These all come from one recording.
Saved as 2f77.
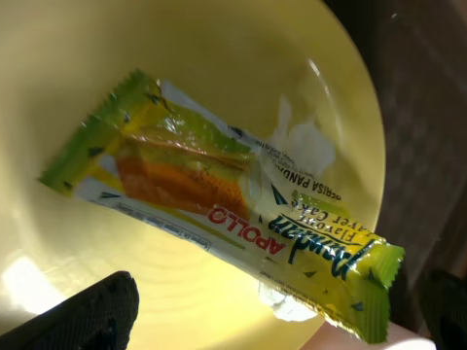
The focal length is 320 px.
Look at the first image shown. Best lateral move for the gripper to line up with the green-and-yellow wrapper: left.
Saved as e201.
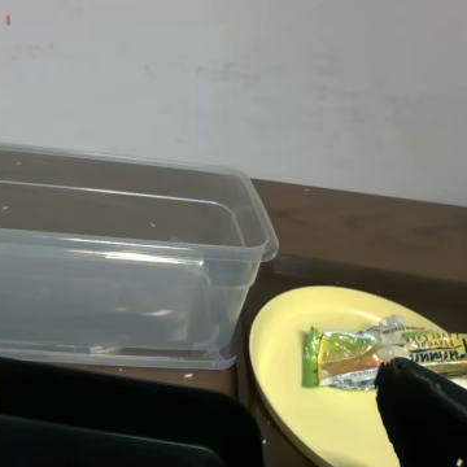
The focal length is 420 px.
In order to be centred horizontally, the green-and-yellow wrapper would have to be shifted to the left.
